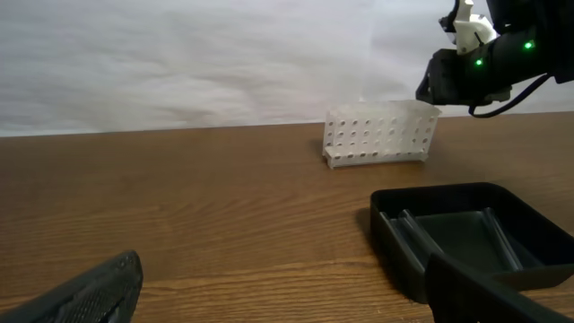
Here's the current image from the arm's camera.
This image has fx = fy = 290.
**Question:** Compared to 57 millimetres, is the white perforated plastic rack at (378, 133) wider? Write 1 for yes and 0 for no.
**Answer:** 1

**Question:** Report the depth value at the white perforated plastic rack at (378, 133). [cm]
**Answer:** Around 47.5 centimetres

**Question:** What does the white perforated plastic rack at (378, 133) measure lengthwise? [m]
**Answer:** Around 0.191 metres

